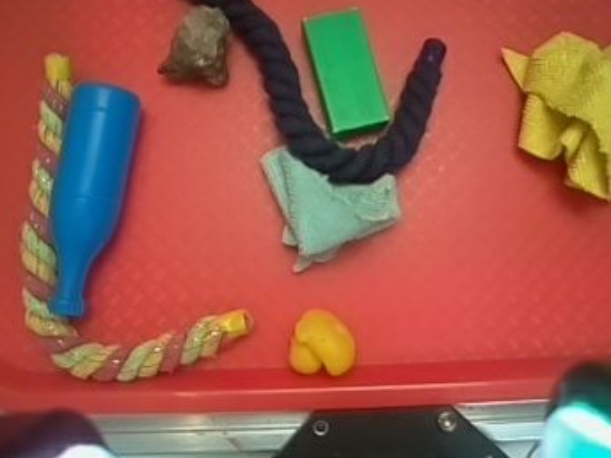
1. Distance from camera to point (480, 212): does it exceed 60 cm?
No
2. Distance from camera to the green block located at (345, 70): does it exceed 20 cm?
Yes
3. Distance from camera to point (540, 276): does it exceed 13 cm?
Yes
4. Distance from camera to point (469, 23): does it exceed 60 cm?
No
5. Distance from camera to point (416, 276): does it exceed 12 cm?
Yes
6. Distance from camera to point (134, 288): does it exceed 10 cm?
Yes
